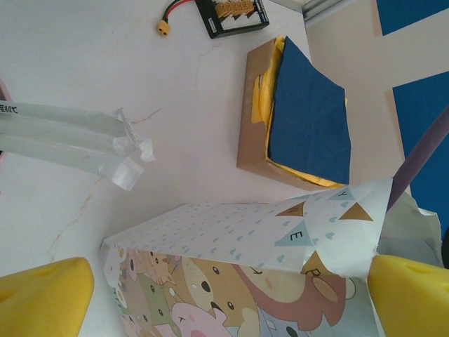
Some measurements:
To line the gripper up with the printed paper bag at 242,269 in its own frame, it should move 0.6cm to the right and 2.6cm down.
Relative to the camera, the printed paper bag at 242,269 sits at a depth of 12.8cm.
